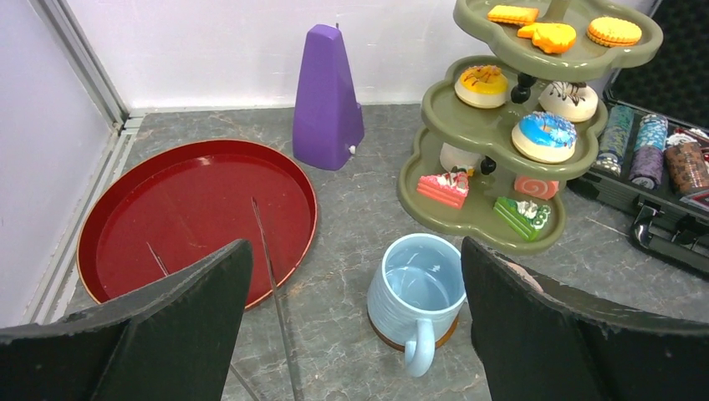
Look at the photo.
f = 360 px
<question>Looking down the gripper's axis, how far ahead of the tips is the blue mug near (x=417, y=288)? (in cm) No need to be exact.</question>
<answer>12</answer>
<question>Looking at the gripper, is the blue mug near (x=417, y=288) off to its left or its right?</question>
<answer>right</answer>
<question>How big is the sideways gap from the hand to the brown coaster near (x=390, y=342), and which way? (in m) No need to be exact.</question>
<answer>right by 0.04</answer>
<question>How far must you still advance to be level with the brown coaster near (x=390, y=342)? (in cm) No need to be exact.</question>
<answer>5</answer>
